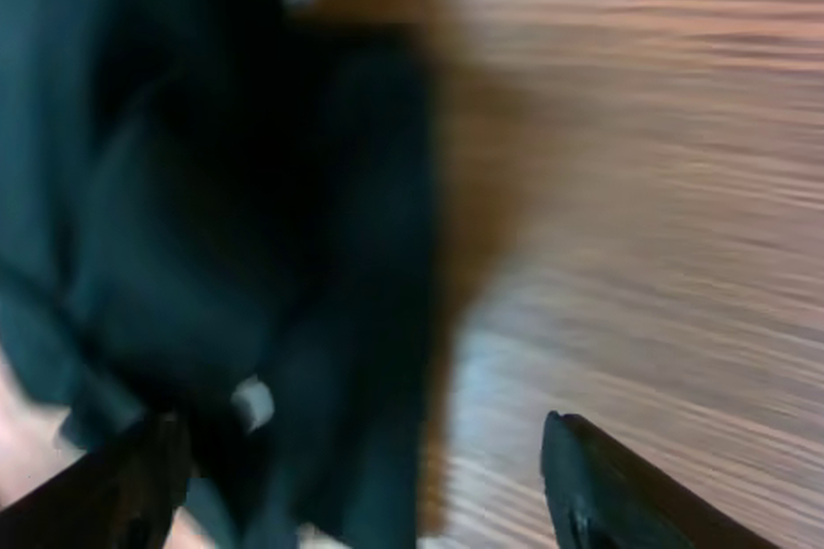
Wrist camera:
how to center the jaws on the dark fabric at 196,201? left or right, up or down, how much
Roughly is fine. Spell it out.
left: four centimetres / up: one centimetre

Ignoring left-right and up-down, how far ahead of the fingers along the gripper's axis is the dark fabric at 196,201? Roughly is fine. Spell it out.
seven centimetres

